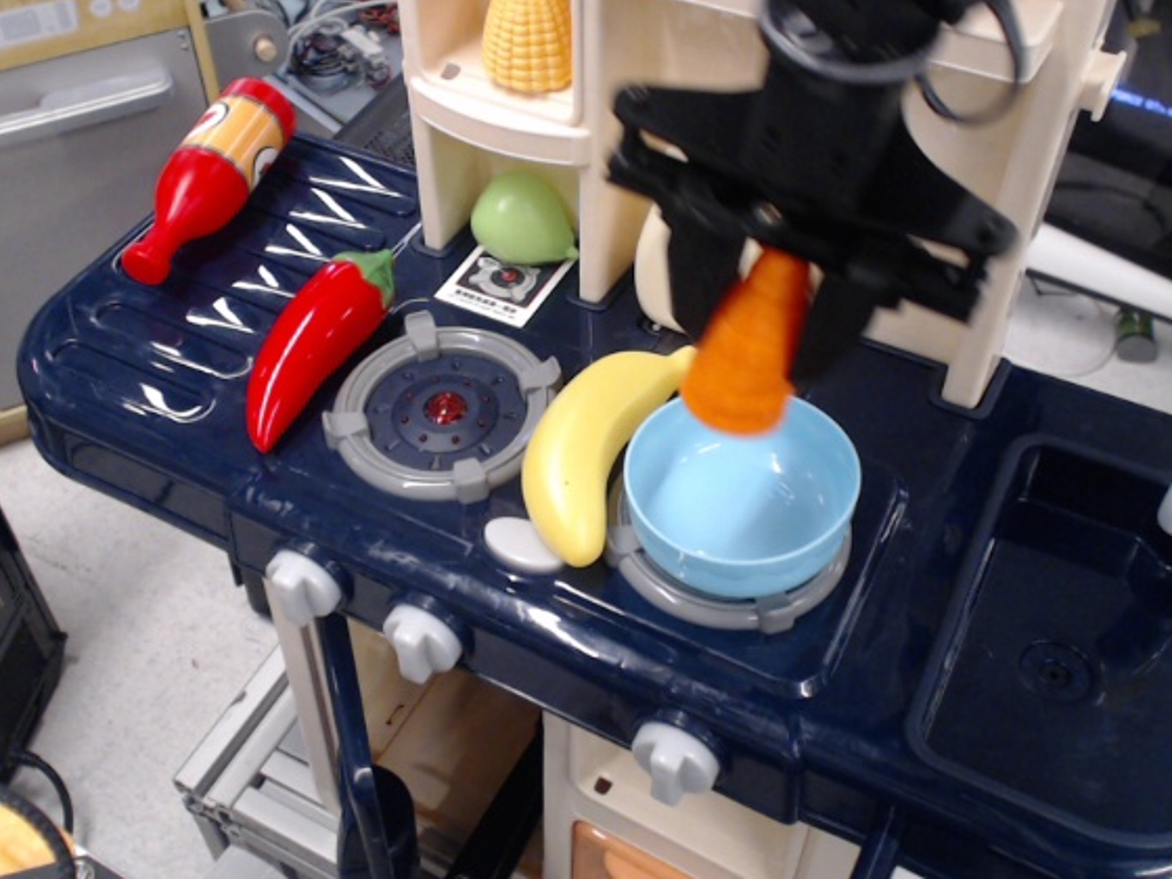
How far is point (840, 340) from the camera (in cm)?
33.1
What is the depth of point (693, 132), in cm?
31.3
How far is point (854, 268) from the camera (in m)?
0.312
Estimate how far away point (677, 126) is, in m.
0.314
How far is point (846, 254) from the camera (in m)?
0.318
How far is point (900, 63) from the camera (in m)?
0.264
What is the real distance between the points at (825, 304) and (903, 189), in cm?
3.5
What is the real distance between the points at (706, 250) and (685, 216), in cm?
1.1
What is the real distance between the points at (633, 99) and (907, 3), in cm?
8.1
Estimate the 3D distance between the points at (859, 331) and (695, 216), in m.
0.052
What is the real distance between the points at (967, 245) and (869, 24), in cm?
6.7
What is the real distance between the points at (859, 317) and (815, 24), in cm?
8.2
